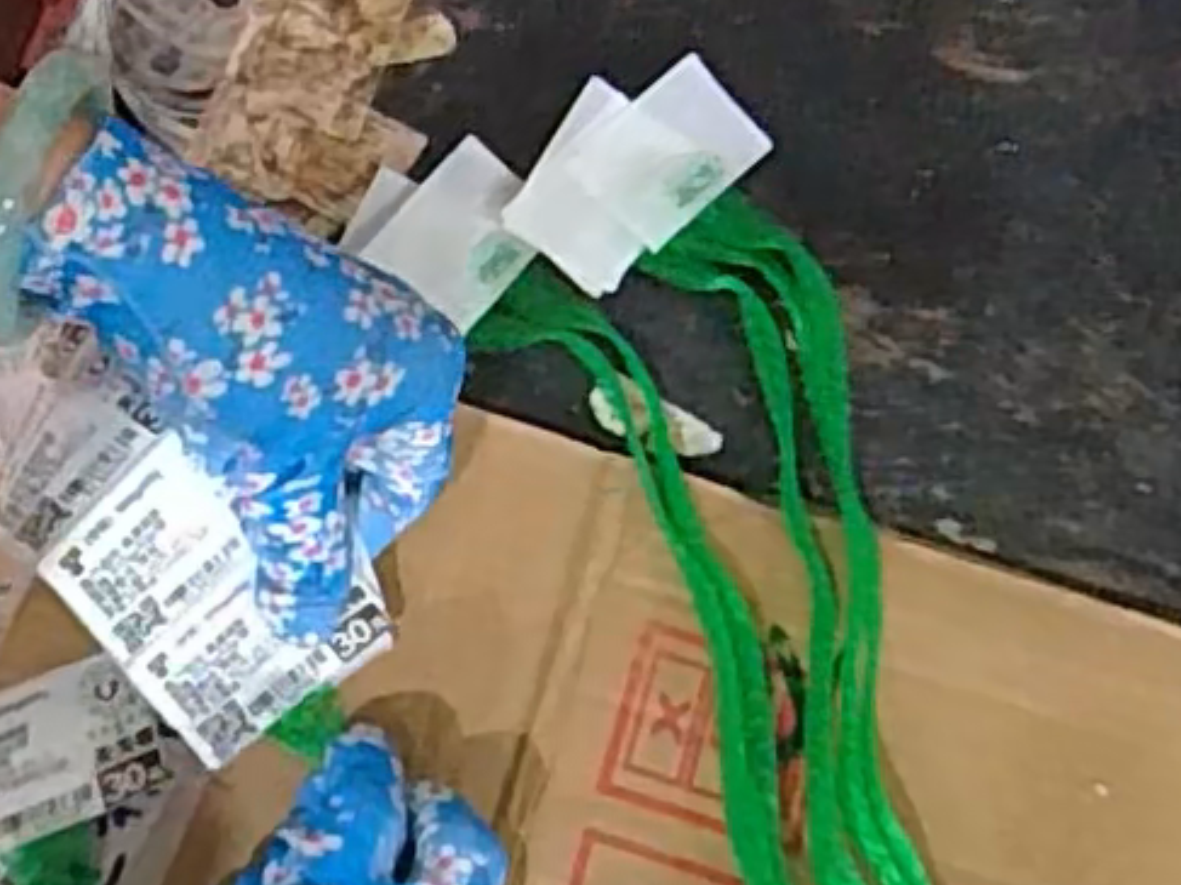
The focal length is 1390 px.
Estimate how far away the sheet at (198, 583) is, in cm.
35.6
